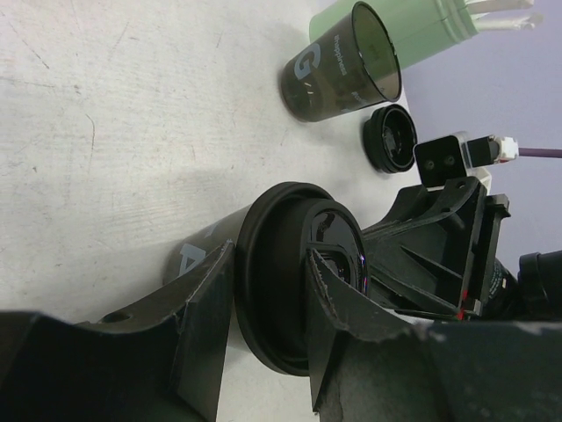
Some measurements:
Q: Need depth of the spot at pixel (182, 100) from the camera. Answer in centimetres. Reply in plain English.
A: Looks like 24.4 centimeters.
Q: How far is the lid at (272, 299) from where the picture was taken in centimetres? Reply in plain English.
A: About 13.7 centimeters.
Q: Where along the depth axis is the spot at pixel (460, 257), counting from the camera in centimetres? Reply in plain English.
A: Estimated at 22.1 centimeters.
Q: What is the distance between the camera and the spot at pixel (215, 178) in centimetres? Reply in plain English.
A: The camera is 25.5 centimeters from the spot at pixel (215, 178).
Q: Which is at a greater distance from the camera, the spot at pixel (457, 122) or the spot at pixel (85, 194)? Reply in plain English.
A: My answer is the spot at pixel (457, 122).
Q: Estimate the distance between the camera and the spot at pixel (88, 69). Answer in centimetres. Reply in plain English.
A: Estimated at 19.8 centimeters.
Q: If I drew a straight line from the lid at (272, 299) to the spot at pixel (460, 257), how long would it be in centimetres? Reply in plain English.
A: About 14.6 centimeters apart.
